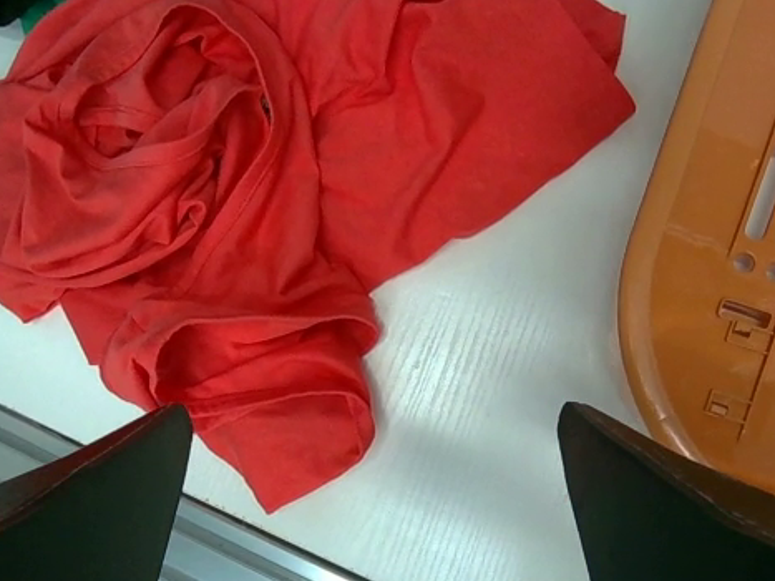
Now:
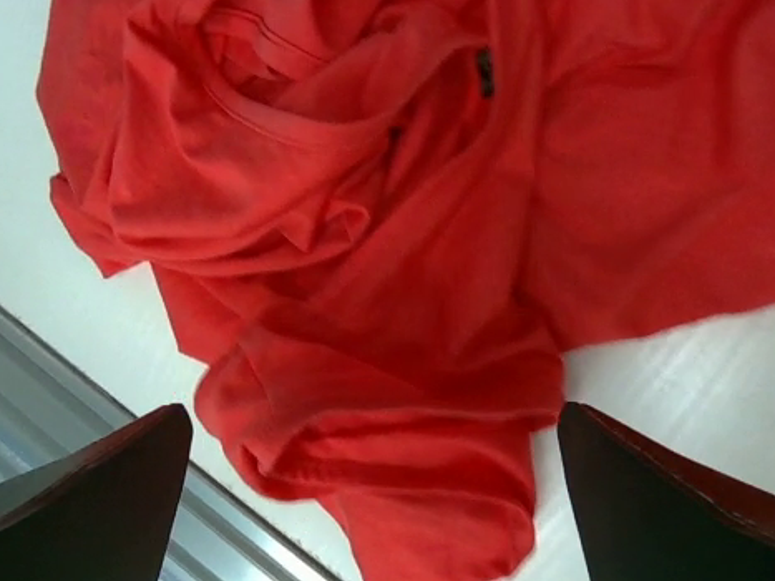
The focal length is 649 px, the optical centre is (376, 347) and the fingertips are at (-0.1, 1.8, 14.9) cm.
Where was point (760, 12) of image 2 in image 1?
[418, 45]
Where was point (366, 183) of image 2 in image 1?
[202, 190]
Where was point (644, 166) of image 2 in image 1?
[385, 152]
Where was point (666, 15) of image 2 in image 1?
[367, 56]
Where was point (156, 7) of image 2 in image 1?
[44, 108]
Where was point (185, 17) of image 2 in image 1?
[64, 111]
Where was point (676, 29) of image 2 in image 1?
[376, 63]
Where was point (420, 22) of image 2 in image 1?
[217, 83]
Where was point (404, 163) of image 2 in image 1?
[226, 176]
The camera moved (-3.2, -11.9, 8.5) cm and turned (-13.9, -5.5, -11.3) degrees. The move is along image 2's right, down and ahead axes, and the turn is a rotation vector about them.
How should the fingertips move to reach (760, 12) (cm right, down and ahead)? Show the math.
Same point in image 1: (418, 45)
Lens distortion: small
With the camera's turn undone = (418, 45) rotated by (13.9, 5.5, 11.3) degrees = (580, -158)
Disparity in x = 580 − 760 = -180 px
Pixels from centre = 580 − 376 = 204 px
Depth = (focal length × move right − pixels from centre × move ahead) ÷ disparity = (649 × (-3.2) − 204 × 8.5) ÷ (-180) = (-2076.8 − 1734) ÷ (-180) = -3810.8 ÷ (-180) = 21.2 cm
Right of the camera ≈ 12.7 cm
Down from the camera ≈ -11.1 cm
Offset = (right, down, depth) − fingertips = (12.7, -11.1, 21.2) − (-0.1, 1.8, 14.9) = (12.8, -12.9, 6.3) cm
Between the fingers? no
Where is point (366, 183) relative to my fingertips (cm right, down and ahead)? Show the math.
Same point in image 1: (202, 190)
Lens distortion: small
With the camera's turn undone = (202, 190) rotated by (13.9, 5.5, 11.3) degrees = (306, -14)
Disparity in y = -14 − 183 = -197 px
Pixels from centre = -14 − 347 = -361 px
Depth = (focal length × move down − pixels from centre × move ahead) ÷ disparity = (649 × (-11.9) − (-361) × 8.5) ÷ (-197) = (-7723.1 − (-3068.5)) ÷ (-197) = -4654.6 ÷ (-197) = 23.6 cm
Right of the camera = (x − centre x) × depth ÷ focal length = (366 − 376) × 23.6 ÷ 649 = -0.4 cm
Down from the camera = (y − centre y) × depth ÷ focal length = (183 − 347) × 23.6 ÷ 649 = -6.0 cm
Offset = (right, down, depth) − fingertips = (-0.4, -6.0, 23.6) − (-0.1, 1.8, 14.9) = (-0.3, -7.8, 8.7) cm
Between the fingers? no
